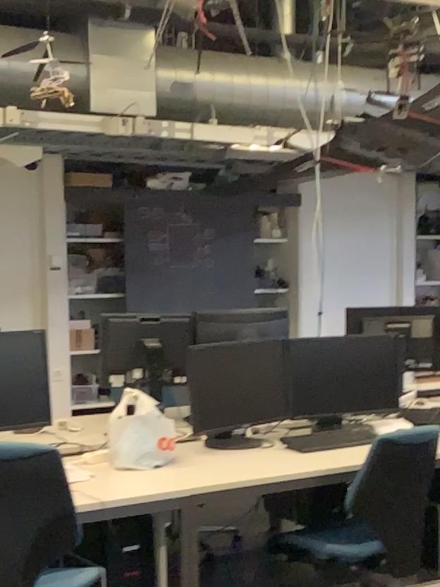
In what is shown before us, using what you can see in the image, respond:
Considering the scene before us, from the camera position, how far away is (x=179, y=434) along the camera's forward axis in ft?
14.4

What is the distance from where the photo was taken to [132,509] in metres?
3.72

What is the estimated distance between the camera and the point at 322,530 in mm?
4204

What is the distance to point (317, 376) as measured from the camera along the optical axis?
488 centimetres
